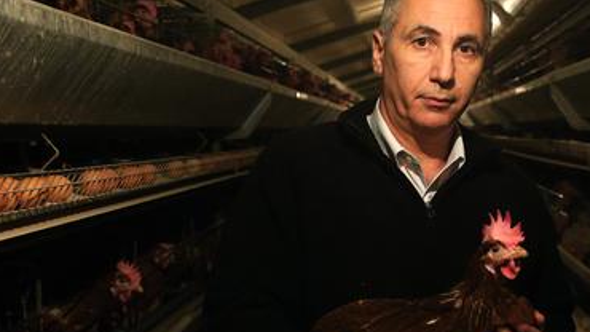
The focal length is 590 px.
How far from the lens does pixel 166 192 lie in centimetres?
220

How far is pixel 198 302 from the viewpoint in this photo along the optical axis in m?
2.38

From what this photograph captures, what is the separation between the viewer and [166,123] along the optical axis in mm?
2438

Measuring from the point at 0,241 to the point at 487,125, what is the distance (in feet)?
28.3

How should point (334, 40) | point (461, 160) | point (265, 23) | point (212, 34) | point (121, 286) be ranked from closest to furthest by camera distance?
point (461, 160) < point (121, 286) < point (212, 34) < point (265, 23) < point (334, 40)

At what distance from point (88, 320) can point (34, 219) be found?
2.52 ft

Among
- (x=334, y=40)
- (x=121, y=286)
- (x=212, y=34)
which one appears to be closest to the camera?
(x=121, y=286)

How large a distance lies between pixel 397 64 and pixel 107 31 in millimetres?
790

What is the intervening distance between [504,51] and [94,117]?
5401 millimetres

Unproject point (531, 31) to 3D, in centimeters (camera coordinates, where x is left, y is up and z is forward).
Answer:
(-194, 110, 479)

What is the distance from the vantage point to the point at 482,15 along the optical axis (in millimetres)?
1204

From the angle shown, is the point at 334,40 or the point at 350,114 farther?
the point at 334,40

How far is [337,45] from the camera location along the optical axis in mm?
7681

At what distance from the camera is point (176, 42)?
120 inches

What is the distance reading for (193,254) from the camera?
2.78 m

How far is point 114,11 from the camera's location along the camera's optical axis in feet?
7.86

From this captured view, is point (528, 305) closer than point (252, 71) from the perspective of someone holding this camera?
Yes

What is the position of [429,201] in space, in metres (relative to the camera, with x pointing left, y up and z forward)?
(-0.28, -0.07, 1.21)

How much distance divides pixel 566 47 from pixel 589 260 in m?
1.62

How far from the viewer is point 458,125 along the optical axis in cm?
136

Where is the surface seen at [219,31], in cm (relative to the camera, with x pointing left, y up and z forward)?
(43, 76, 345)

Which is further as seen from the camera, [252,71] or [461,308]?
[252,71]

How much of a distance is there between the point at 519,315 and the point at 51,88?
3.90 ft
